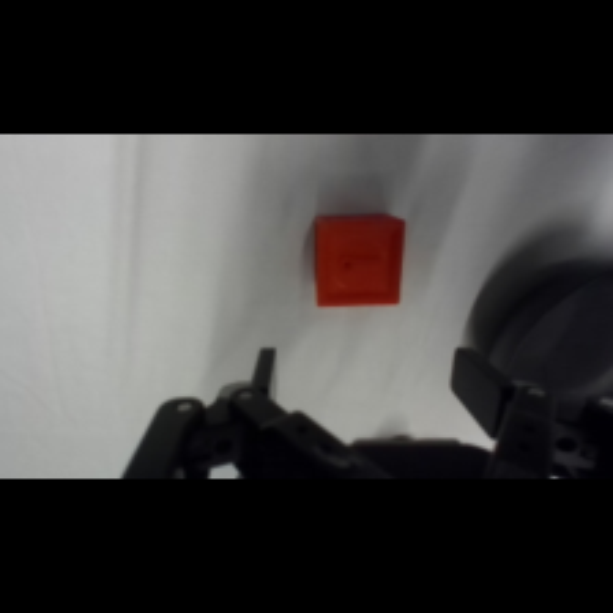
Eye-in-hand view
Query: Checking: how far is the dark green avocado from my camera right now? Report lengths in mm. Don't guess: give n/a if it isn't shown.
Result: n/a
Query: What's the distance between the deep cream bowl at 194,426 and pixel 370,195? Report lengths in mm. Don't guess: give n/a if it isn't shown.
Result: n/a
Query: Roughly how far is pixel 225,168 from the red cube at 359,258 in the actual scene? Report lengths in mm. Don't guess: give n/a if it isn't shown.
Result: 120 millimeters
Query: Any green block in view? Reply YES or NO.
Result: NO
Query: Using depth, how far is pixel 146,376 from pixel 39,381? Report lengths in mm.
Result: 102 millimeters
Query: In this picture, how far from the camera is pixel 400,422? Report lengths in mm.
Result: 310 millimeters
